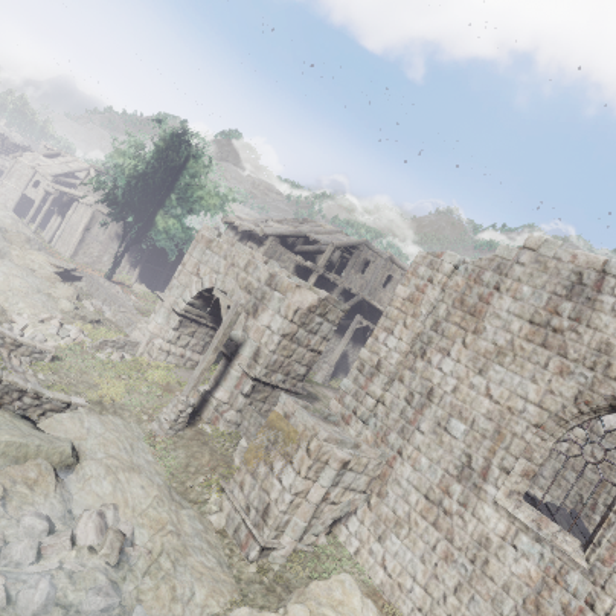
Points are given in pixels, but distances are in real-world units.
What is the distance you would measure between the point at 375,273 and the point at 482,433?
727 inches

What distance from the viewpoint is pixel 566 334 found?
11.5 meters

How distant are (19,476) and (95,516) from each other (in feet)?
6.38

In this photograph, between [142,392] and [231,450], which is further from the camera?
[142,392]

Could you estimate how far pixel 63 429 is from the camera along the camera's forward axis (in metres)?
13.3

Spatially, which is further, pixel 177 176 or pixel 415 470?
pixel 177 176

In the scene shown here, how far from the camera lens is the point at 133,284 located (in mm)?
42266

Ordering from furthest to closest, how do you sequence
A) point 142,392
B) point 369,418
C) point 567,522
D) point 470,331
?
point 142,392, point 567,522, point 369,418, point 470,331

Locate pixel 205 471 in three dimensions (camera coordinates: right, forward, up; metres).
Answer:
(-3.09, 14.20, -4.91)

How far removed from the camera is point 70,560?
30.7 feet

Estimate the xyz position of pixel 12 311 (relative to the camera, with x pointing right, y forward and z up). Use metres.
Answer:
(-12.83, 20.49, -0.19)

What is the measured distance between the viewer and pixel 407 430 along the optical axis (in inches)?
517

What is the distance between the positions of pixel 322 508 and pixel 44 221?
2141 inches

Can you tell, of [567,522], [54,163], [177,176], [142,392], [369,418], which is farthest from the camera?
[54,163]

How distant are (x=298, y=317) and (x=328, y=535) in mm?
7159

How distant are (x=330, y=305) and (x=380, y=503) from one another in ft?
24.3

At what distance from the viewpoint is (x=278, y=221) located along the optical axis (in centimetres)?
3529

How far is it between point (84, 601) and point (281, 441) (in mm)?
5441

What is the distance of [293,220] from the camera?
118 ft

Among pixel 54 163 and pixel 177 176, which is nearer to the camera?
pixel 177 176

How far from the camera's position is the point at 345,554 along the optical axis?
41.6 feet

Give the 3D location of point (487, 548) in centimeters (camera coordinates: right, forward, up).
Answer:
(395, 1085, -535)

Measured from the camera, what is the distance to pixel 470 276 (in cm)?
1361
